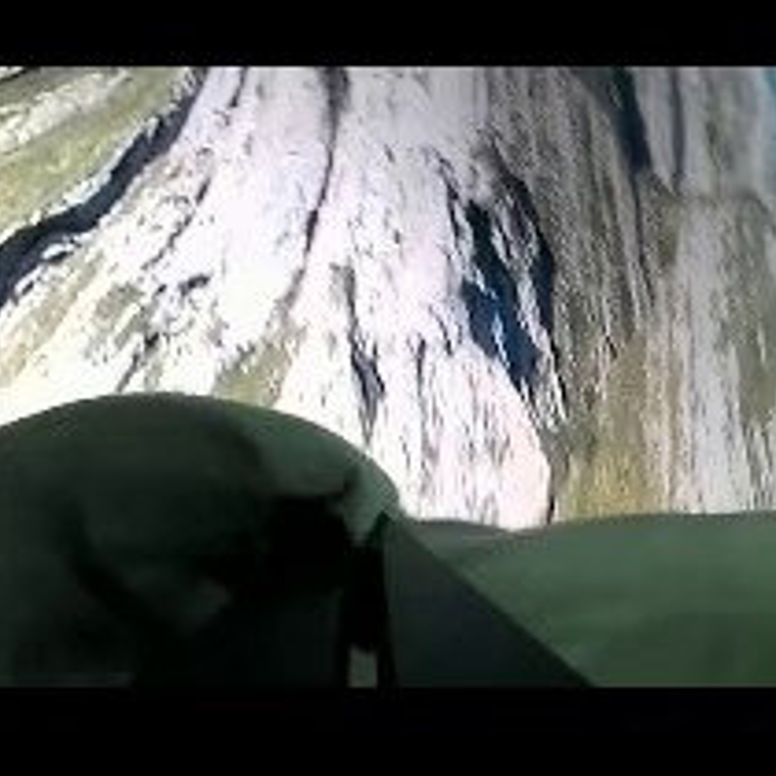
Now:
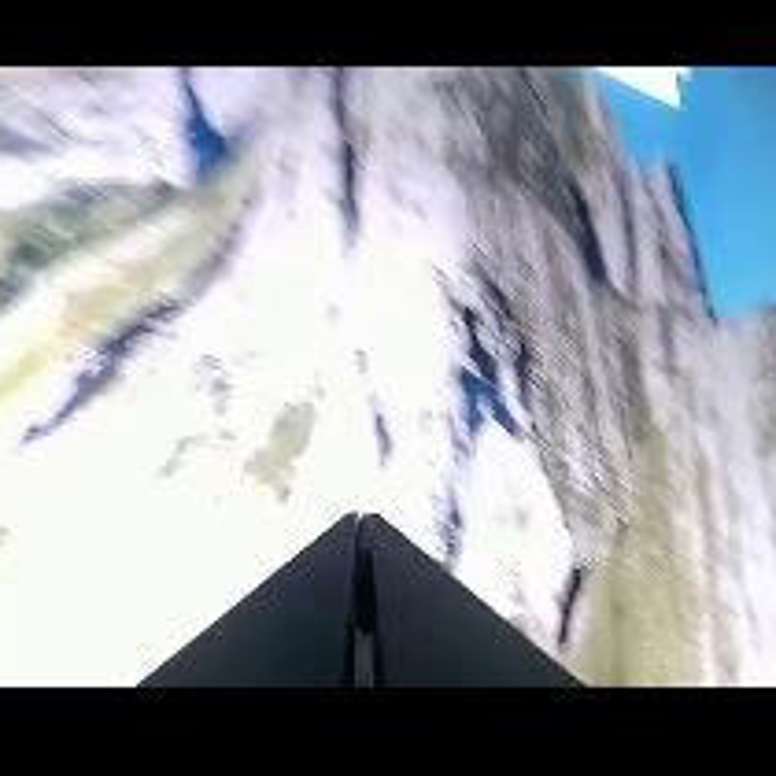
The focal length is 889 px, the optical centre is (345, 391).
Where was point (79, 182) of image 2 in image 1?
out of view
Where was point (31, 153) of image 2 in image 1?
out of view
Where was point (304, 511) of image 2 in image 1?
hidden
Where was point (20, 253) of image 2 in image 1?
out of view
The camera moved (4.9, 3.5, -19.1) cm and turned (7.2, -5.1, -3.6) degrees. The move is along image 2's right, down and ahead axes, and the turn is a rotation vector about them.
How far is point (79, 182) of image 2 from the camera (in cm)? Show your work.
Same point in image 1: out of view, so can't triangulate
Depth by eye ≈ 44.5 cm
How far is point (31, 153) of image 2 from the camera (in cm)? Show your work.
Same point in image 1: out of view, so can't triangulate
Depth by eye ≈ 43.9 cm
